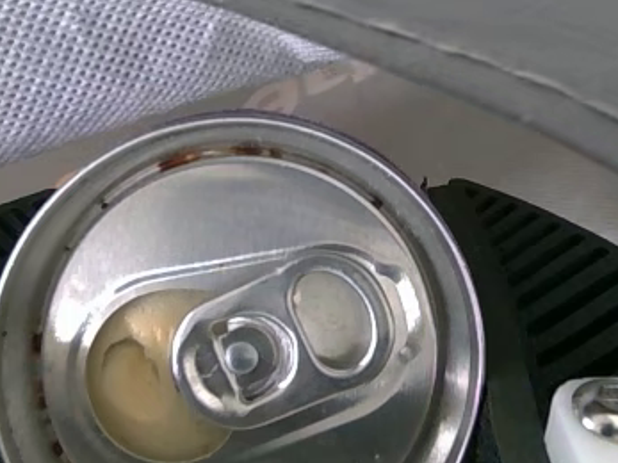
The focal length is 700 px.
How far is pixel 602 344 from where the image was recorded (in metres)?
0.08

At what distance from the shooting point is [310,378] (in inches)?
3.21

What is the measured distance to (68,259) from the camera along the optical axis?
0.08 metres

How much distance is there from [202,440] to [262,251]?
22 millimetres

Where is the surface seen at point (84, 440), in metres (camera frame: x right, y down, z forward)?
(-0.025, 0.023, 0.081)

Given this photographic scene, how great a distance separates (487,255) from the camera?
0.09m

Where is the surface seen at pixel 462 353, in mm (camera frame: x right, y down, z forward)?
(17, 14, 81)

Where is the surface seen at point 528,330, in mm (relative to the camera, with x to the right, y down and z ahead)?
(26, 11, 84)

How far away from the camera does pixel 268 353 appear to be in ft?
0.27

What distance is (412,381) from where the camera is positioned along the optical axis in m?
0.08

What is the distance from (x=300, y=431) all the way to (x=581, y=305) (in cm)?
3.7

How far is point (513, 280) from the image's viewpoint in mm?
90

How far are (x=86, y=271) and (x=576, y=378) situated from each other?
57 mm

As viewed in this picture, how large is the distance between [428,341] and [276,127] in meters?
0.03

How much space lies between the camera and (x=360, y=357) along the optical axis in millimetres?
82

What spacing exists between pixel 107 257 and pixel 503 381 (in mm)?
47

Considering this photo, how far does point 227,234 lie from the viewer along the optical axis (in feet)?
0.27

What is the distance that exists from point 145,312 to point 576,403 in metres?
0.05
